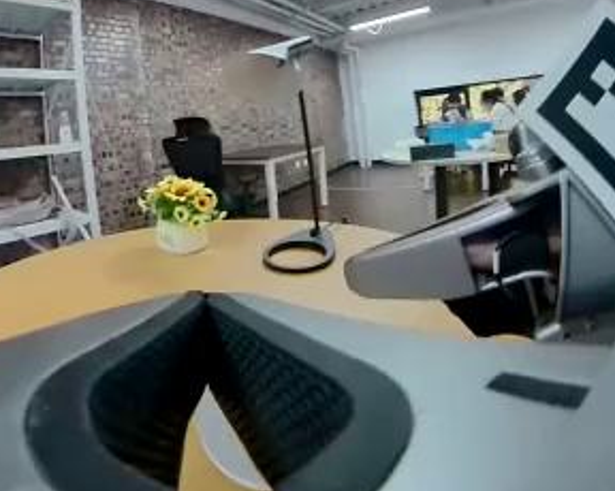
Pixel 182,163 sits 2.21 m from the camera.
The z-distance from the camera to pixel 257,22 is 3.61 m.
Seen from the camera, pixel 351,101 lies at a depth of 6.36 m.
